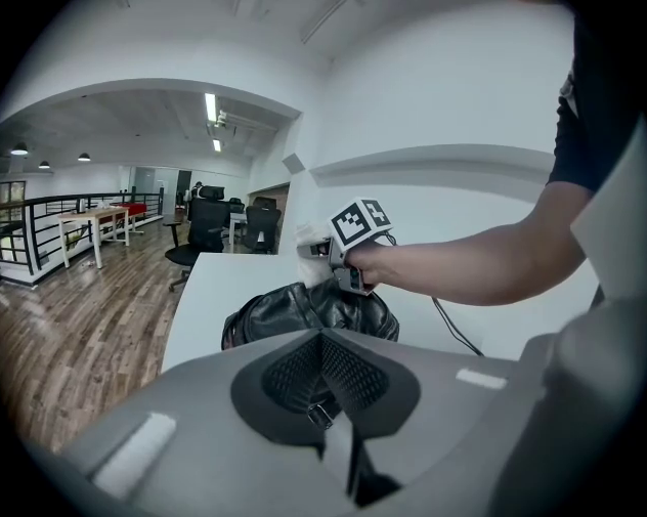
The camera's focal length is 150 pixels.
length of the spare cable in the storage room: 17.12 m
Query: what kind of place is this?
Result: an office with a wood-look floor
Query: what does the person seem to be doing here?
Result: handling a black bag-like item with a gripper
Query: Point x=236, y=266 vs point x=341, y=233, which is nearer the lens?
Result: Point x=341, y=233 is in front.
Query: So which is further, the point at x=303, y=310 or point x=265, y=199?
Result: It's point x=265, y=199.
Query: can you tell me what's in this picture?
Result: a person's arm holds a gripper device with black-and-white square markers over a shiny black bag-like item on a white table, with office chairs and a railing in the background.
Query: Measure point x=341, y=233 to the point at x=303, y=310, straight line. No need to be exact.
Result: My estimate is 20cm.
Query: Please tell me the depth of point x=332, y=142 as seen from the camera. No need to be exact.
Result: The depth is 115cm.
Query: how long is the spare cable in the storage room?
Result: 17.12 m
